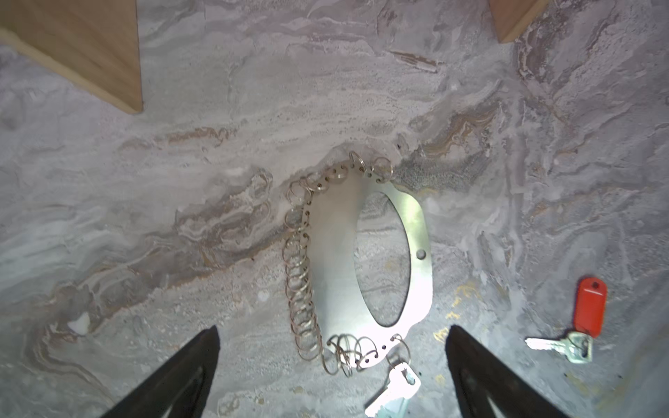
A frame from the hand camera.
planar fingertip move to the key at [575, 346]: 21.1 cm to the right; 10.4 cm down
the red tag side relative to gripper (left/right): right
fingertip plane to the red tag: 8.4 cm
